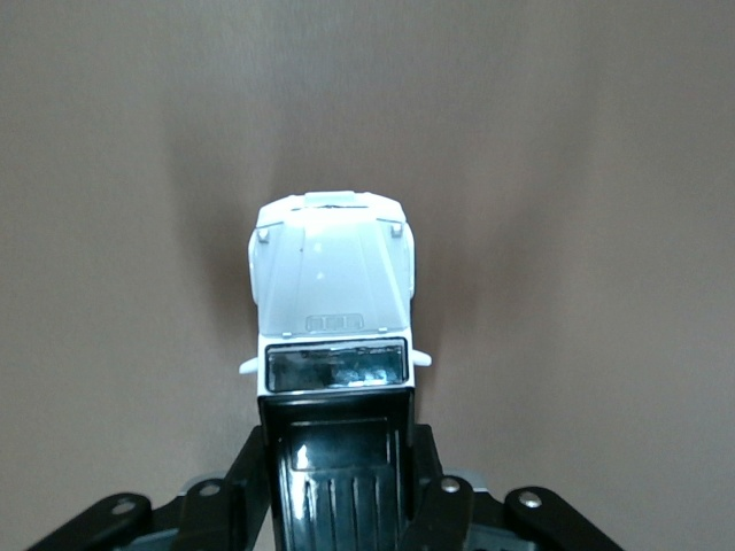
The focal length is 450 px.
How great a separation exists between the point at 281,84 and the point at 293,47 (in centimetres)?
1.2

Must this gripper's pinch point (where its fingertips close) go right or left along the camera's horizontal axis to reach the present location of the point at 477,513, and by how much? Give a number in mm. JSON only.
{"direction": "right", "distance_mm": 37}

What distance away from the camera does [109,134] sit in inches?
5.59

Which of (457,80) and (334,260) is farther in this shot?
(457,80)

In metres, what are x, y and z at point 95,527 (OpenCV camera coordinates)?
(-0.063, 0.057, 0.101)

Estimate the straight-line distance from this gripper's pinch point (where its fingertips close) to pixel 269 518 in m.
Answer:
0.045

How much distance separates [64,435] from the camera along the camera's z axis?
0.168 metres

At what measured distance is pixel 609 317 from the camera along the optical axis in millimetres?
175

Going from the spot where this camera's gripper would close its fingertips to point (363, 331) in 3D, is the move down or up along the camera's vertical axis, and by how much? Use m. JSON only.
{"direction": "up", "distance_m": 0.047}

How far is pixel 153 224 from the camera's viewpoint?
15.0 centimetres

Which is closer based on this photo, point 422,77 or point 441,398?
point 422,77

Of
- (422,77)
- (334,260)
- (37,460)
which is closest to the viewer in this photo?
(334,260)

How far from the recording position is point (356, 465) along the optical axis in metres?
0.130

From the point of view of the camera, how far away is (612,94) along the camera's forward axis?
154 millimetres

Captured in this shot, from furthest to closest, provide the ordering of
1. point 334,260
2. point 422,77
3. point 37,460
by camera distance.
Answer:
point 37,460 → point 422,77 → point 334,260

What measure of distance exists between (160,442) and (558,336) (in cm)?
16.1

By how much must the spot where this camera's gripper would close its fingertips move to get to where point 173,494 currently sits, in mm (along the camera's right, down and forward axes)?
(-70, 24, 15)

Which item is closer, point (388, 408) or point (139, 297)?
point (388, 408)

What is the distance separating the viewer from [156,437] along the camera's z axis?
171 millimetres

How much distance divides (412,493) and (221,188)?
0.378ft

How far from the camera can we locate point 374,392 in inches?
5.05

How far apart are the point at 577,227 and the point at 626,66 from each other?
0.187 ft

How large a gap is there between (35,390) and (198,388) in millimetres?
59

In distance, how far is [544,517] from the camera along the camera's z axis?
10.1cm

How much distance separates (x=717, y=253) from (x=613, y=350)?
2.15 inches

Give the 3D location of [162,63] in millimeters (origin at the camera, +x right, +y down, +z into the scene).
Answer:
(-66, -69, 139)

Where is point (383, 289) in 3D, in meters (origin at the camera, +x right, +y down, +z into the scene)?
(0.003, 0.003, 0.131)
